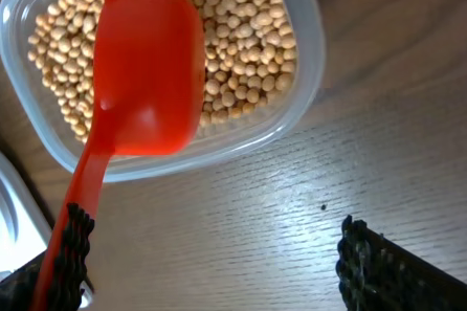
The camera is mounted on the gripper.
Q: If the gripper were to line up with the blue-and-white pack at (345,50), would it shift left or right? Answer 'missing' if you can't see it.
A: missing
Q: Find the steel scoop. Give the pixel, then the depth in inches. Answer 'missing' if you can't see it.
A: missing
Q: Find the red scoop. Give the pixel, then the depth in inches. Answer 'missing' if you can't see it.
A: (147,80), 5 inches
